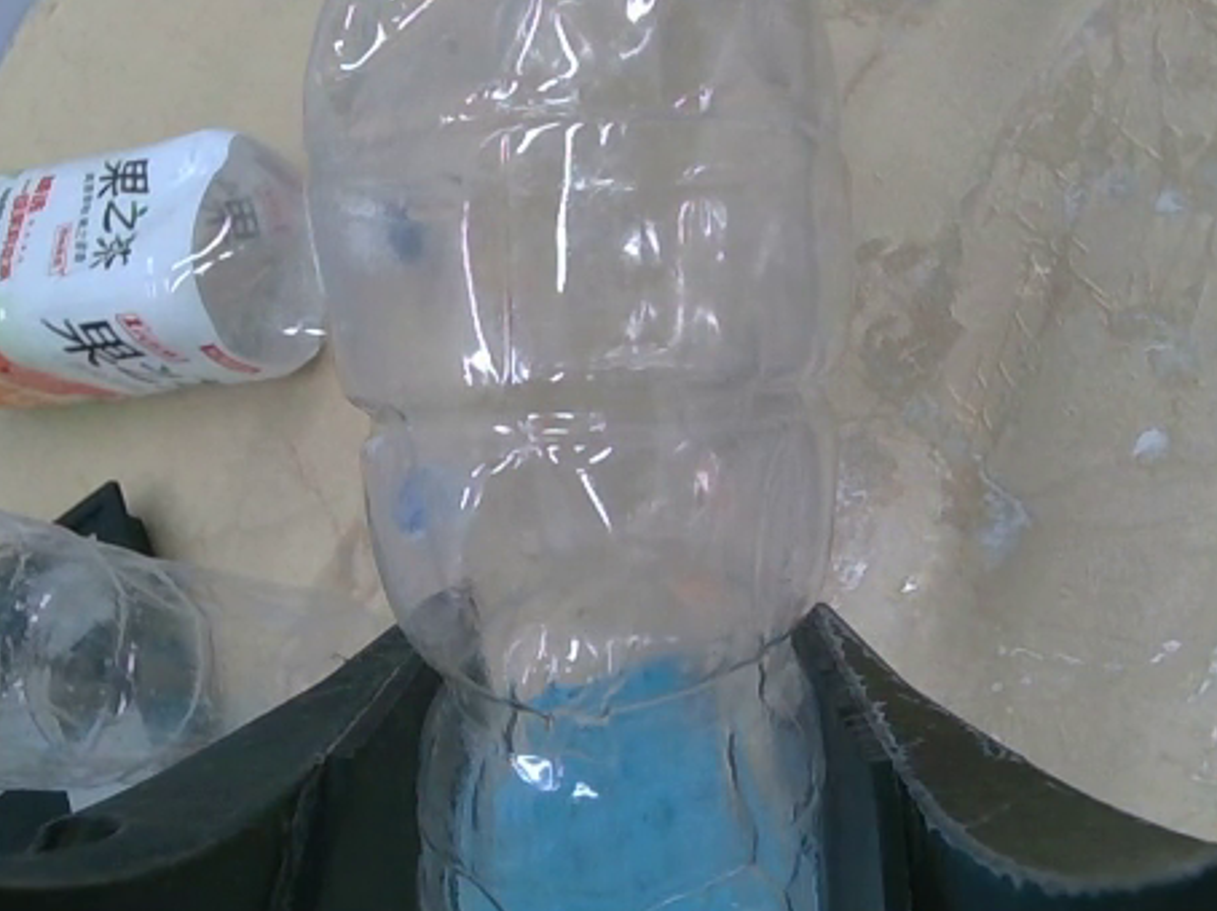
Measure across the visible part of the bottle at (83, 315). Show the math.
Physical size ≈ 8.6 cm
Endpoints: (62, 165), (95, 398)
Apparent size = √((95 − 62)² + (398 − 165)²) = 235 px
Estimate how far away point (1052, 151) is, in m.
0.33
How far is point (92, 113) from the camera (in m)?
0.51
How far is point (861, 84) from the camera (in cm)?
36.1
